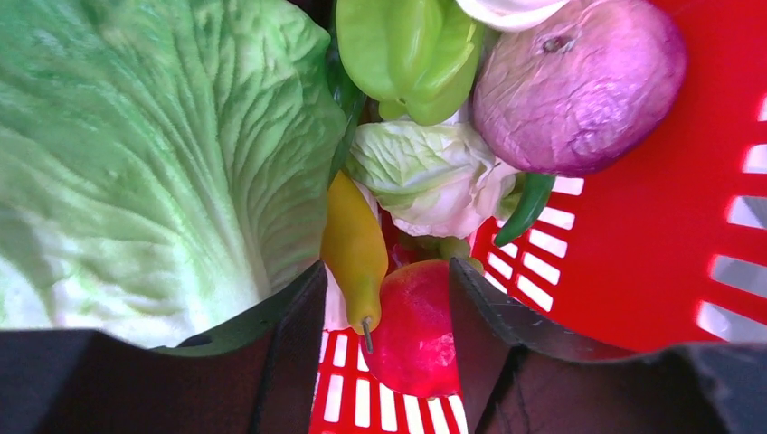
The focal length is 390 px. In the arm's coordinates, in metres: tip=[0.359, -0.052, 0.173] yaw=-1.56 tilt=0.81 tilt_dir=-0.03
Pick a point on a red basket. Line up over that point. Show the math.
Red basket: pixel (632, 259)
Spot straight below the gripper: (387, 253)
Offset right in the picture ≈ 0.095 m
Offset up in the picture ≈ 0.003 m
Picture right, in the arm's axes = (cos(yaw), sin(yaw)) = (cos(-1.56), sin(-1.56)) = (0.011, -1.000)
Picture up, in the arm's axes = (-sin(yaw), cos(yaw)) = (1.000, 0.011)
Move = offset right × picture right + offset up × picture up = 0.095 × (0.011, -1.000) + 0.003 × (1.000, 0.011) = (0.004, -0.095) m
Goal = tip + move = (0.359, -0.052) + (0.004, -0.095) = (0.363, -0.147) m
Length of the move = √(0.004² + (-0.095)²) = 0.095 m
Lined up already (within 0.02 m)? 0.095 ≥ 0.02, so no
